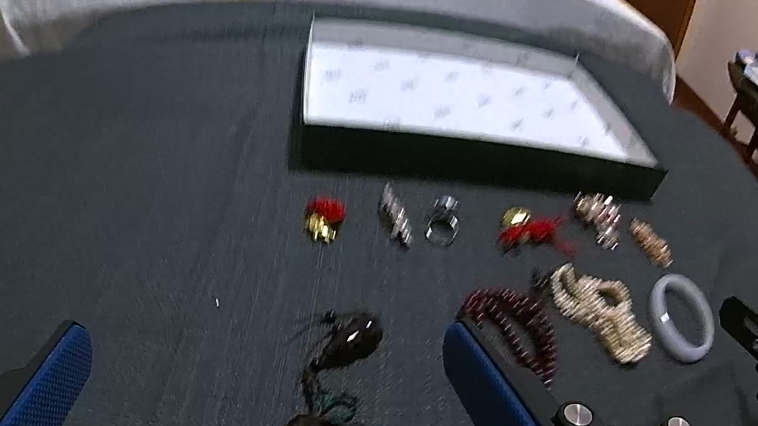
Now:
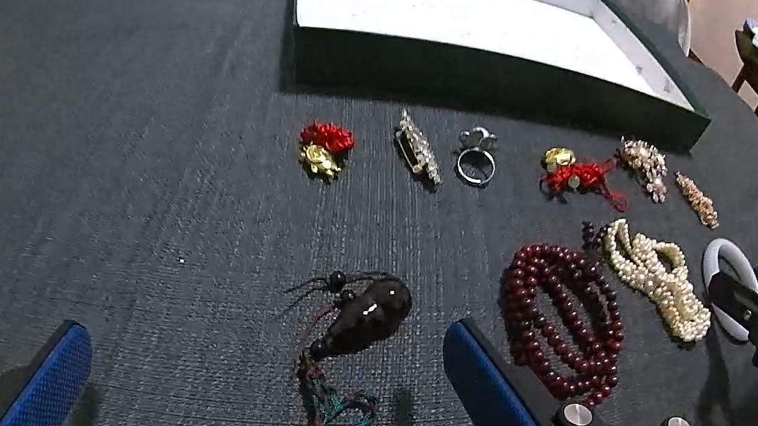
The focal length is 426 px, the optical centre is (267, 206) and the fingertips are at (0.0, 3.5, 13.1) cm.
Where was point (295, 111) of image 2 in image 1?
[301, 187]
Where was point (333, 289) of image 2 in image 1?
[328, 322]
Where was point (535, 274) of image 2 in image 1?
[483, 312]
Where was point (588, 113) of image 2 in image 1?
[548, 177]
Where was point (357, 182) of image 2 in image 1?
[348, 243]
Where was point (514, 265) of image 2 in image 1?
[466, 305]
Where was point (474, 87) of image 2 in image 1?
[447, 162]
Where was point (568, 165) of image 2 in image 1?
[521, 224]
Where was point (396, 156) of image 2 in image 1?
[379, 223]
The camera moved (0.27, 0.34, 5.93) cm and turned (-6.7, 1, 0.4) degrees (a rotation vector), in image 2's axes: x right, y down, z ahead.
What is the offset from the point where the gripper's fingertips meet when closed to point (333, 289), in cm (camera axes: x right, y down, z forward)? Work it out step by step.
In image 1: (328, 322)
Lens distortion: too large to triangulate
Depth by eye ≈ 14.9 cm
Right of the camera = (x - centre x) · depth / focal length = (333 - 267) · 14.9 / 426 = 2.3 cm
Down from the camera = (y - centre y) · depth / focal length = (289 - 206) · 14.9 / 426 = 2.9 cm
Offset = (right, down, depth) - fingertips = (2.3, 2.9, 14.9) - (0.0, 3.5, 13.1) = (2.3, -0.6, 1.8) cm
Between the fingers? no
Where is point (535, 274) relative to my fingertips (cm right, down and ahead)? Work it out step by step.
In image 1: (483, 312)
Lens distortion: too large to triangulate
Depth by eye ≈ 14.0 cm
Right of the camera ≈ 10.4 cm
Down from the camera ≈ 2.7 cm
Offset = (right, down, depth) - fingertips = (10.4, 2.7, 14.0) - (0.0, 3.5, 13.1) = (10.4, -0.8, 0.9) cm
Between the fingers? no
